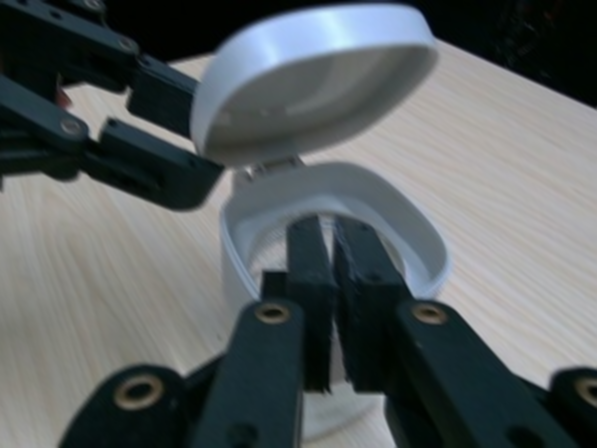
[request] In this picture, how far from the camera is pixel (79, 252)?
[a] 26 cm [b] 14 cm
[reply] a
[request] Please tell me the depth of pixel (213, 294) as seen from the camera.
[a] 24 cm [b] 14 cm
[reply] a
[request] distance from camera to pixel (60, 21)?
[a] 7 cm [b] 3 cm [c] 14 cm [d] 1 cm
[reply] c
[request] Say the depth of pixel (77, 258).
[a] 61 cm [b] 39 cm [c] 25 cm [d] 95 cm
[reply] c
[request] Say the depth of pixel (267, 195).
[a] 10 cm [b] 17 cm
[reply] b
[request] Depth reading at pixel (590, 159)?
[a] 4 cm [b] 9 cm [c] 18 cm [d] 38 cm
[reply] d
